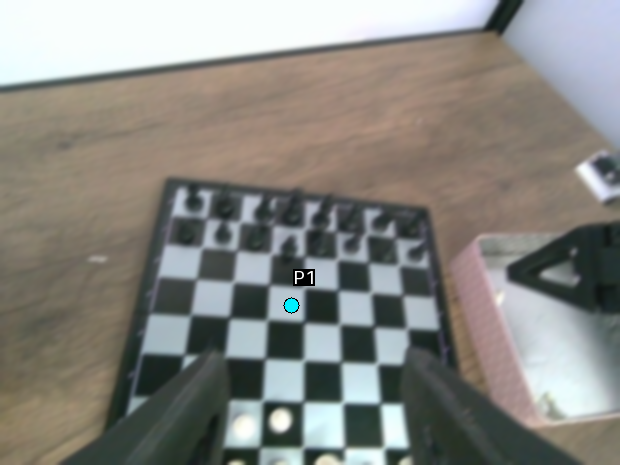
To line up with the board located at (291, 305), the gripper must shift left.
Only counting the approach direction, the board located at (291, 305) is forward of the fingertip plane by 0.206 meters.
